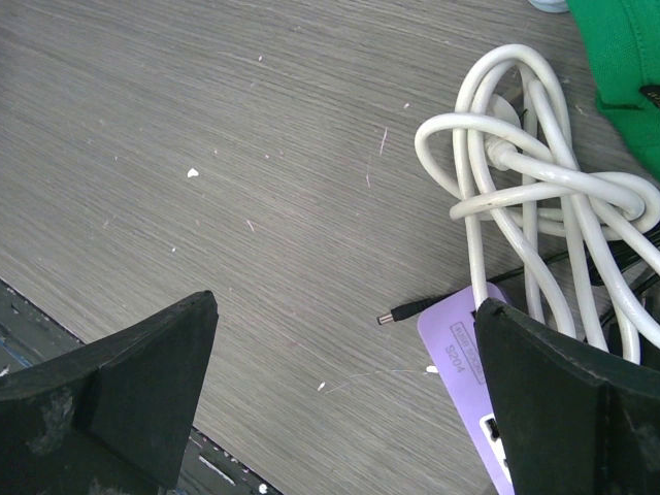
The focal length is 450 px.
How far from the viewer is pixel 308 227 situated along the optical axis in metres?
0.305

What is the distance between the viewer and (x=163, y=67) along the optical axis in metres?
0.349

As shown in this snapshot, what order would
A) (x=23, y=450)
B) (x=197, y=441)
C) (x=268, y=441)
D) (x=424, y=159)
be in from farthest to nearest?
(x=197, y=441) → (x=268, y=441) → (x=424, y=159) → (x=23, y=450)

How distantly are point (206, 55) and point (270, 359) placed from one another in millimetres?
227

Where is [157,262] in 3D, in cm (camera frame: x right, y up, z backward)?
(-14.0, -1.2, -36.9)

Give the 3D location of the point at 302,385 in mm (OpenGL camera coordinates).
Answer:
(-19, -98, -318)

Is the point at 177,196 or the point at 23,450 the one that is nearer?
the point at 23,450

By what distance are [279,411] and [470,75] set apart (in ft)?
0.844

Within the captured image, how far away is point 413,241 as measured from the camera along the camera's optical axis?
0.899 feet

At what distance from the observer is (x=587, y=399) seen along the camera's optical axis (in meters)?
0.074

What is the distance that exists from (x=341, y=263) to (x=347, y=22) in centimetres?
15.3

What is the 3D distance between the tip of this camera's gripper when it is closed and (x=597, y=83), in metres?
0.135

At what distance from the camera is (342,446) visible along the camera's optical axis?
308 millimetres

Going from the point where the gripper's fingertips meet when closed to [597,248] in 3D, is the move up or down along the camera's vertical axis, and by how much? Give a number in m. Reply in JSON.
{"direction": "up", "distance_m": 0.020}

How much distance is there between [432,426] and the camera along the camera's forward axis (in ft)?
0.911

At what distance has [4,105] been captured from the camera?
0.437 metres

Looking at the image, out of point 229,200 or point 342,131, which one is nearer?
point 342,131

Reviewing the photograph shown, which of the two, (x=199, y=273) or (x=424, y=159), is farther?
(x=199, y=273)

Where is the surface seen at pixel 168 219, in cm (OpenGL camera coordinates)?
(-12.7, 2.2, -36.0)

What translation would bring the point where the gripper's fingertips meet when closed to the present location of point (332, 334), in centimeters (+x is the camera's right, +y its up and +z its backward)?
(-0.3, -4.0, -15.5)

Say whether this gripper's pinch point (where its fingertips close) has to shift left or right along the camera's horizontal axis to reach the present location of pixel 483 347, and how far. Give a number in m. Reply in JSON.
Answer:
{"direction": "right", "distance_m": 0.044}

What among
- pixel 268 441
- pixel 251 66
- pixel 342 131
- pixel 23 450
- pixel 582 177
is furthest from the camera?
pixel 268 441

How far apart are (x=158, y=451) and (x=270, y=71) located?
26.0 centimetres

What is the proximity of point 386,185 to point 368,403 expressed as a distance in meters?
0.145

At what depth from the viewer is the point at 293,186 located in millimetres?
308

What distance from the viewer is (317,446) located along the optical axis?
31.7 cm

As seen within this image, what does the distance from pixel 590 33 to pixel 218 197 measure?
0.254 metres
